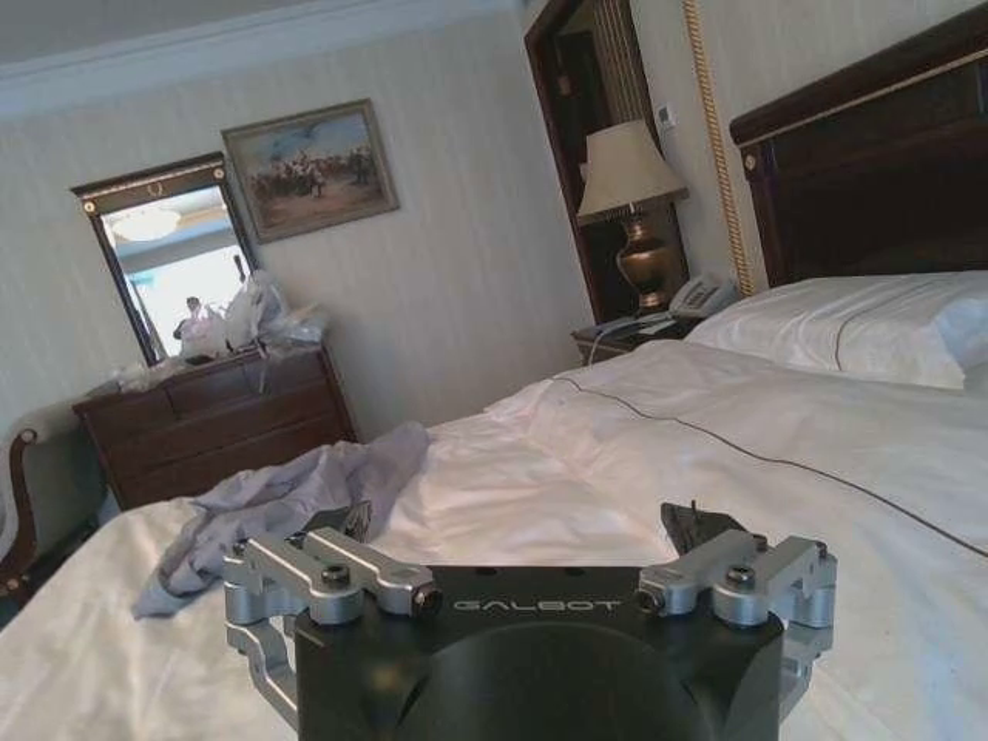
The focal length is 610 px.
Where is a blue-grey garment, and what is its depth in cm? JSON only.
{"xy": [270, 500], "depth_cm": 105.8}
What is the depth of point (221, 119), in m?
3.172
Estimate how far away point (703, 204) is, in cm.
229.0
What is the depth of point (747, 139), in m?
1.840
